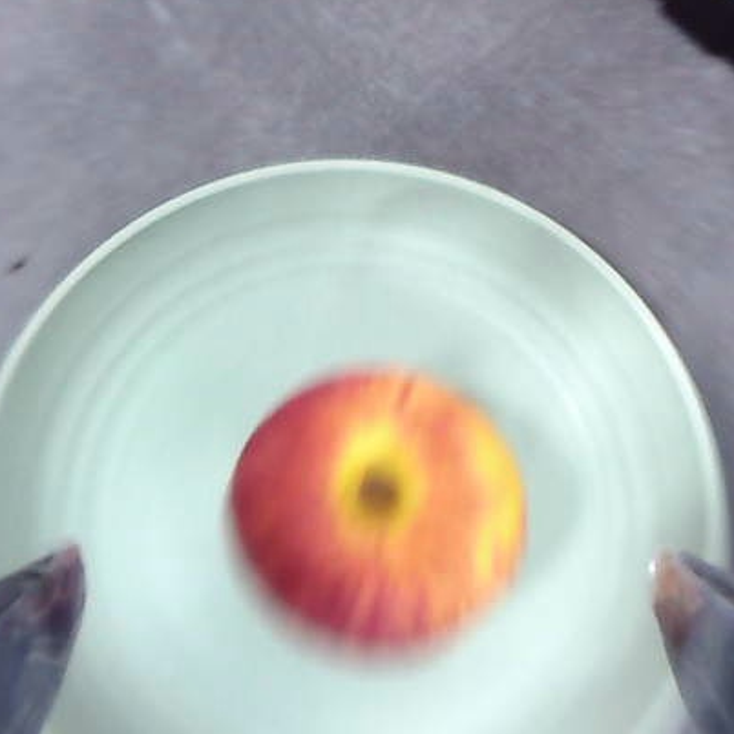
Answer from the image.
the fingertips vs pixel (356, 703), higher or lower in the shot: Higher.
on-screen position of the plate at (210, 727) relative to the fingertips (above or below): Below.
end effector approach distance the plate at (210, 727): 7.0 centimeters.
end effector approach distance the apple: 3.7 centimeters.
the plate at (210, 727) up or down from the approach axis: Down.
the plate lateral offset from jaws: Left: 4.6 centimeters.
